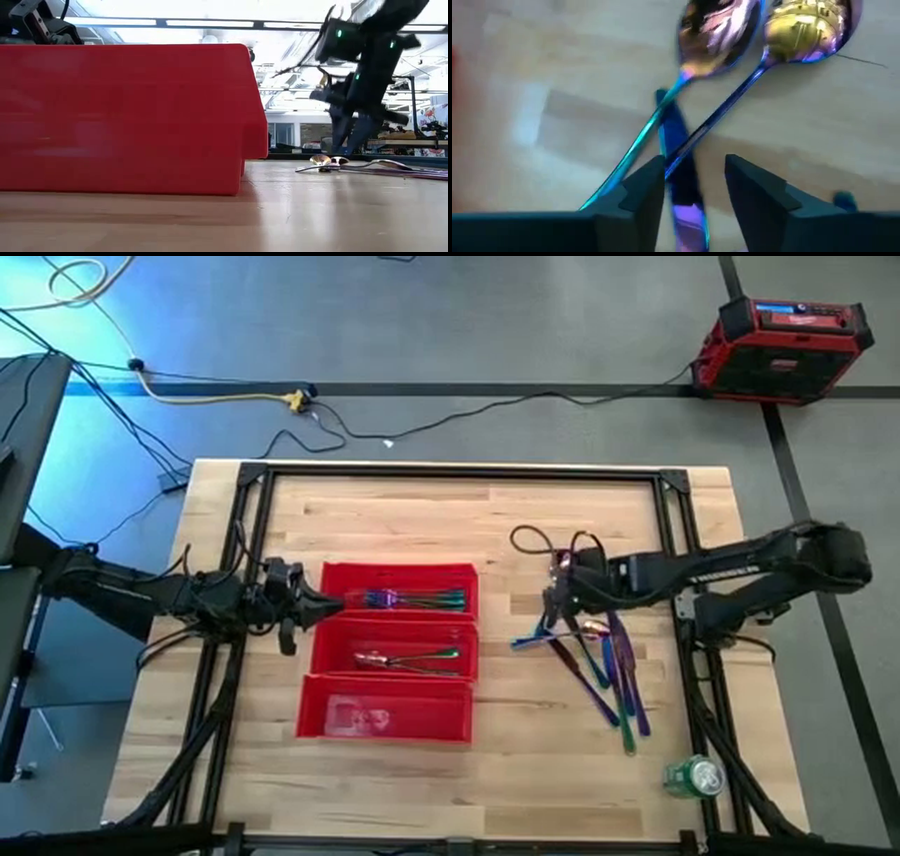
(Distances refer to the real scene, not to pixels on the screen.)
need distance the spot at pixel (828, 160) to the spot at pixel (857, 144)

About 0.017 m.

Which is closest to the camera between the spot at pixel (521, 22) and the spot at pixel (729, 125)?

The spot at pixel (729, 125).

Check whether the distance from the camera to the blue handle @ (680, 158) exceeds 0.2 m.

No.

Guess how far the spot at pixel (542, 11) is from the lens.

About 0.160 m.

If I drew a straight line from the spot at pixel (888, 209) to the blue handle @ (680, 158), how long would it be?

About 0.115 m.

